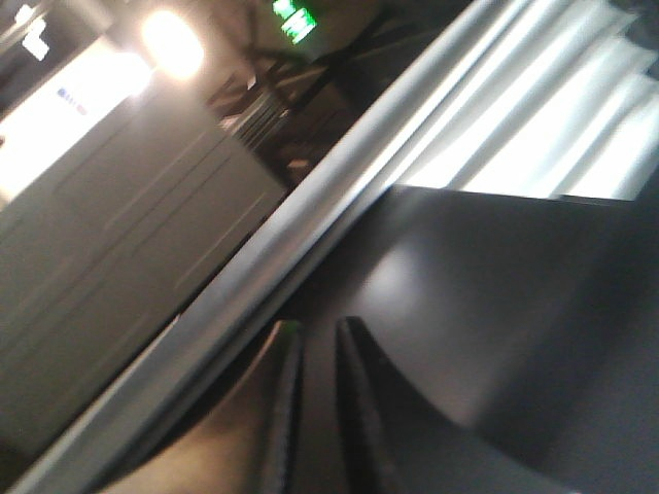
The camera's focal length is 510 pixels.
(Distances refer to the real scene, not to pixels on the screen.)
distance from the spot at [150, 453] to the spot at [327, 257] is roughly 53.1 cm
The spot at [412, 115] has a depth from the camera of 110.9 cm.
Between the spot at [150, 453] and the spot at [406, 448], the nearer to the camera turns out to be the spot at [406, 448].
